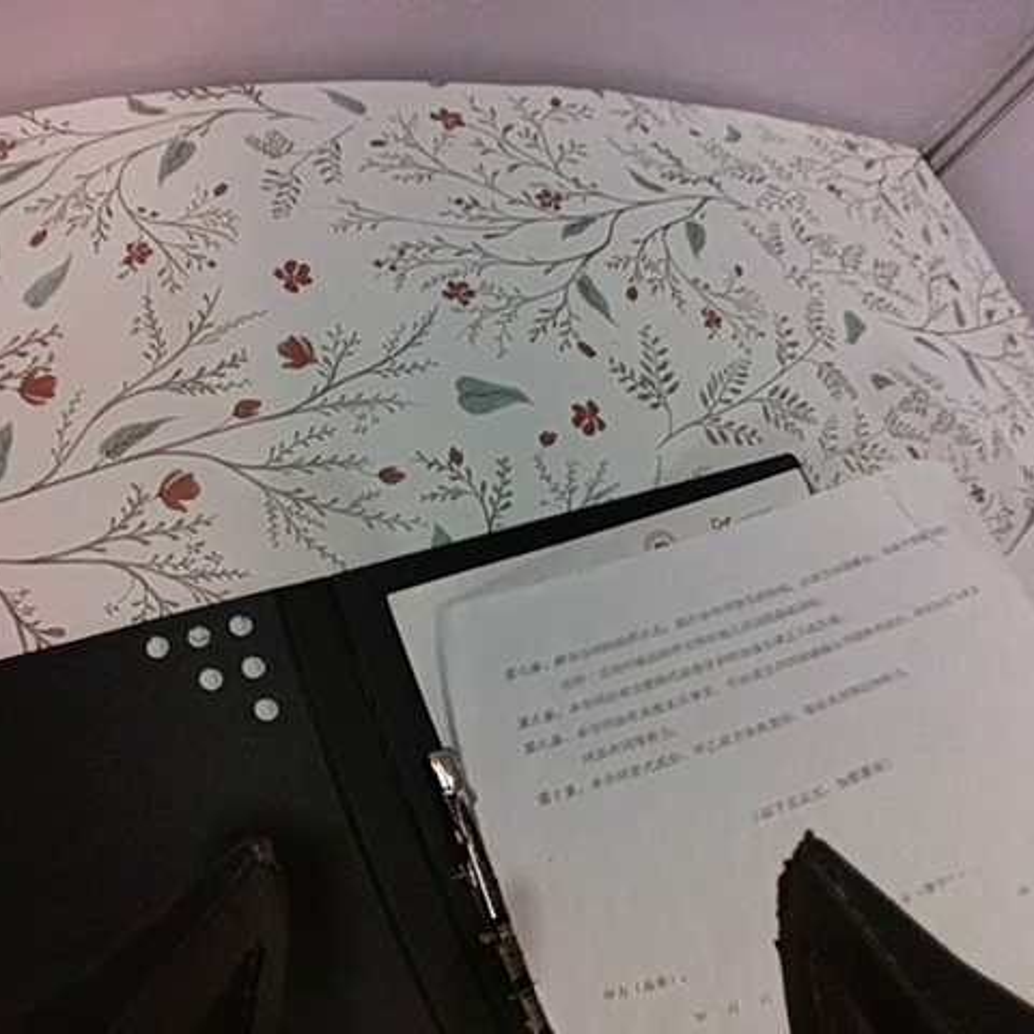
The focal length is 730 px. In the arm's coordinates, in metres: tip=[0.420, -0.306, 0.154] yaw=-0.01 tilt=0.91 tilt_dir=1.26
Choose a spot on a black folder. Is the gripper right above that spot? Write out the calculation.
Black folder: pixel (44, 798)
Going straight down, the gripper lands at: (368, 841)
Error right in the picture ≈ -0.109 m
Error up in the picture ≈ 0.001 m
Picture right, in the arm's axes = (cos(yaw), sin(yaw)) = (cos(-0.01), sin(-0.01)) = (1.000, -0.010)
Picture up, in the arm's axes = (-sin(yaw), cos(yaw)) = (0.010, 1.000)
Move = error right × picture right + error up × picture up = -0.109 × (1.000, -0.010) + 0.001 × (0.010, 1.000) = (-0.109, 0.002) m
Target = tip + move = (0.420, -0.306) + (-0.109, 0.002) = (0.311, -0.304) m
Length of the move = √((-0.109)² + 0.002²) = 0.109 m
Lined up (within 0.02 m)? 0.109 ≥ 0.02, so no
